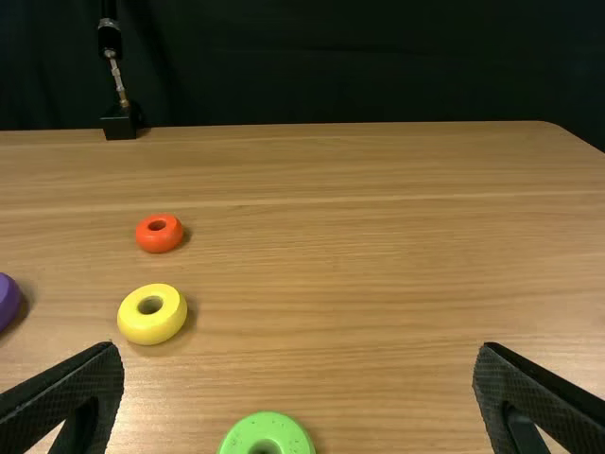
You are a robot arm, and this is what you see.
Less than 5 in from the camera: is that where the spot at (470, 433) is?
No.

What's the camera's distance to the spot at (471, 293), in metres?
0.304 m.

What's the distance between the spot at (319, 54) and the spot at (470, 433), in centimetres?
57.9 cm.

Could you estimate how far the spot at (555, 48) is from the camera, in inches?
23.1 in.

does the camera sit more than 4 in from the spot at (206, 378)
Yes.

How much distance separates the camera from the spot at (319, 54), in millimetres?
614 mm.

